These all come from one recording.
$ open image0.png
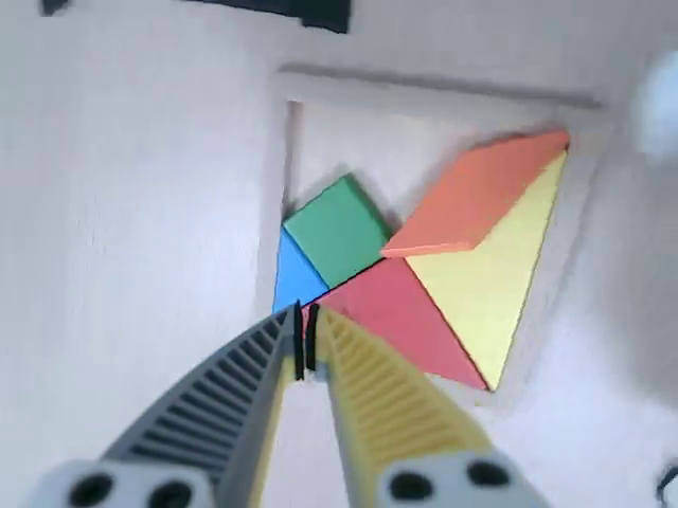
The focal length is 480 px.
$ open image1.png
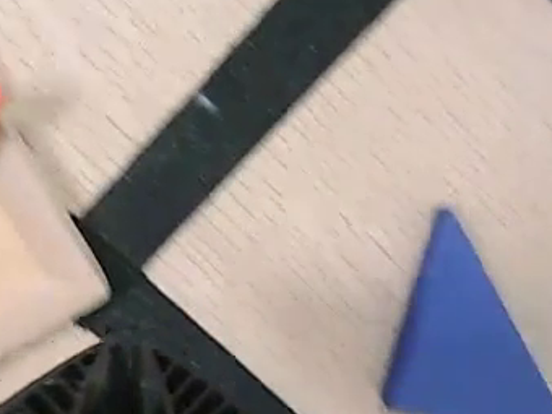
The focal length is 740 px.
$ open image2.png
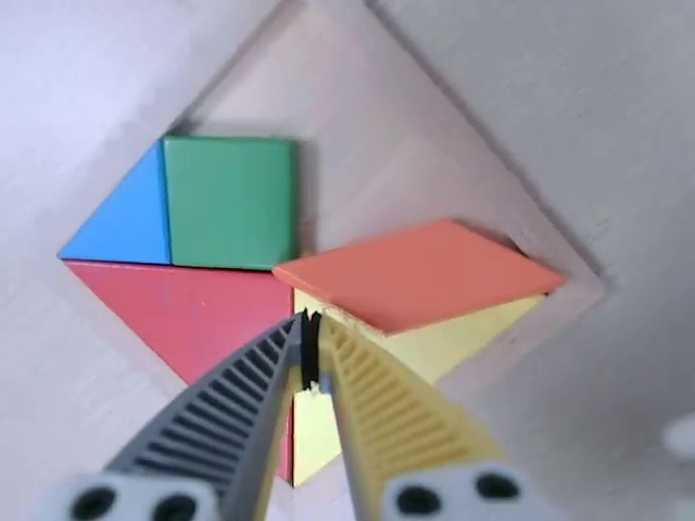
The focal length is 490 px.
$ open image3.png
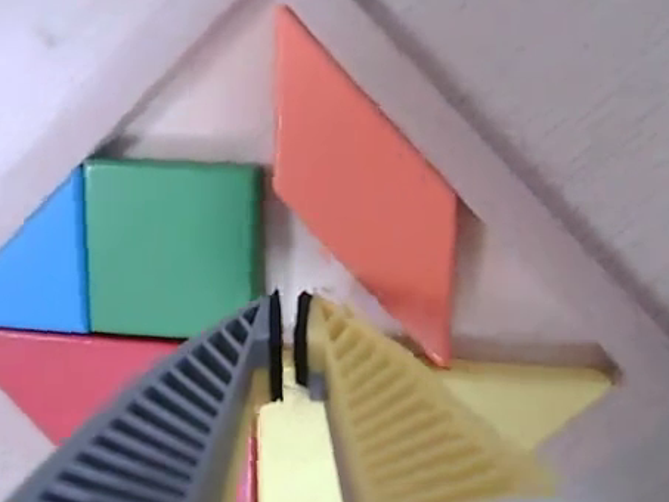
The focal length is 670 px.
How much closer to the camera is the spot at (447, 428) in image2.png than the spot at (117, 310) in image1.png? 3.1 inches
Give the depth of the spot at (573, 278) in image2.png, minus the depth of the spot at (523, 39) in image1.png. -1.2 inches
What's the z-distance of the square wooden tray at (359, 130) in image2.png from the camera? 5.3 inches
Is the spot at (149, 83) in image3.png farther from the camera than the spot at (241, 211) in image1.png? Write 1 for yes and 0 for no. 0
